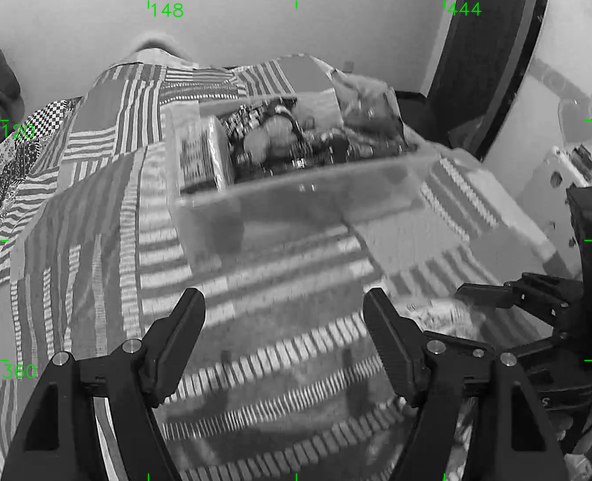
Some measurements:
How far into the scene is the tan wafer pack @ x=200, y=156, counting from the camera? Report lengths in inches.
7.0 inches
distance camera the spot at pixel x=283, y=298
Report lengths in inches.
7.8 inches
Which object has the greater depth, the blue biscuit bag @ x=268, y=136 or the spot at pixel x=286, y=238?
the spot at pixel x=286, y=238
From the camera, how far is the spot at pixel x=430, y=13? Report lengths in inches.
50.5 inches
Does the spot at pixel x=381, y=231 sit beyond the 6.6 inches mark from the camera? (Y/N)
Y
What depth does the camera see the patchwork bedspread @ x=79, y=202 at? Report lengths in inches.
9.5 inches
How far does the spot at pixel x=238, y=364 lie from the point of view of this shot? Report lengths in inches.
6.5 inches
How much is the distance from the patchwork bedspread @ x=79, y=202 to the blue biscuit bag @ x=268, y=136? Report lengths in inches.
9.5 inches
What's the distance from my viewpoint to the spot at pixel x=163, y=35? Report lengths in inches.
37.6 inches
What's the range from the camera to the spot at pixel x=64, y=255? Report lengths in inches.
7.9 inches
